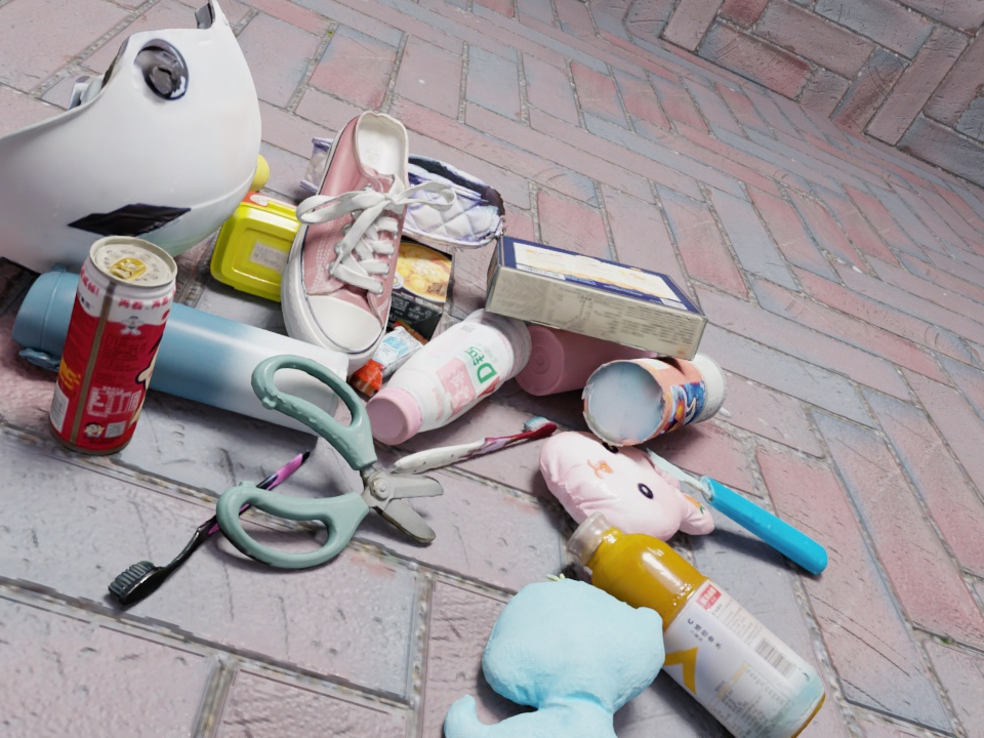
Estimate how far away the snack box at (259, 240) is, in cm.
80.9
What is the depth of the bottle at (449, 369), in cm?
76.5
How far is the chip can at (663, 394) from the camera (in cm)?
82.8
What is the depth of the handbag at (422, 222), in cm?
92.8
